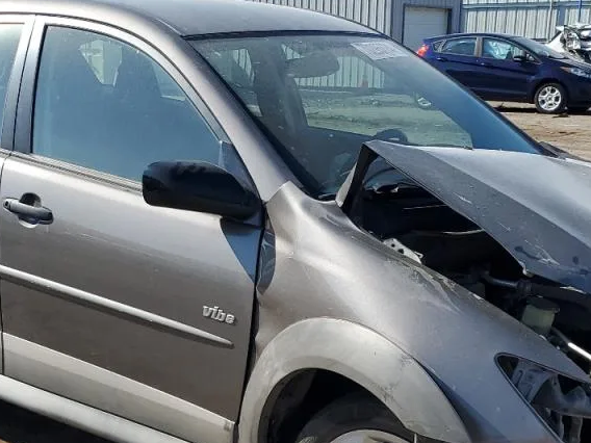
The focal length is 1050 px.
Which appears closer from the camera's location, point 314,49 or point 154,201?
point 154,201

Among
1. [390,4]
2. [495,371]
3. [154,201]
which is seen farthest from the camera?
[390,4]

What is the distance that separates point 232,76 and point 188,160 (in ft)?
1.27

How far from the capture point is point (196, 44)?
3.81 meters

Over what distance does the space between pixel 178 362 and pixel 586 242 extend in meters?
1.38

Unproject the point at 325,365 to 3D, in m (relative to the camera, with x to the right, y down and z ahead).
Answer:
(0.09, 0.43, 3.10)

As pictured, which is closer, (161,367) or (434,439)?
(434,439)

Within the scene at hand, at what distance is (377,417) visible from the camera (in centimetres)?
309

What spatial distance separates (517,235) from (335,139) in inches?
39.0

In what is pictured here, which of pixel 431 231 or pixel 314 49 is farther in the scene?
pixel 314 49

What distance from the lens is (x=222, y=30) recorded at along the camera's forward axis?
4.00 m

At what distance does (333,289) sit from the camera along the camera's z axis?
10.4 ft

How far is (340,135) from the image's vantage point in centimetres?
386

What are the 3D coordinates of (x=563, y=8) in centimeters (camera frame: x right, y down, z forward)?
(894, -707, 3653)

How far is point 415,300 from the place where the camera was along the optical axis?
3.03 m

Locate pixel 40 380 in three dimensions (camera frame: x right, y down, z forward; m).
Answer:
(-0.98, 0.61, 3.96)

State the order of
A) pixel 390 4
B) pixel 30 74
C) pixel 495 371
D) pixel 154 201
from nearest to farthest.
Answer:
pixel 495 371
pixel 154 201
pixel 30 74
pixel 390 4

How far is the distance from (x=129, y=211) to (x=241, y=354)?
2.18 feet

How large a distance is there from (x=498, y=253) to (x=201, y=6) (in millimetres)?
1641

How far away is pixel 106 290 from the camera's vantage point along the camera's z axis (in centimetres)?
365

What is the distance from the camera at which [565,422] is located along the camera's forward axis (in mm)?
2898

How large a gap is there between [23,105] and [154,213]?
2.87 feet

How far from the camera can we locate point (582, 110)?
2147 centimetres
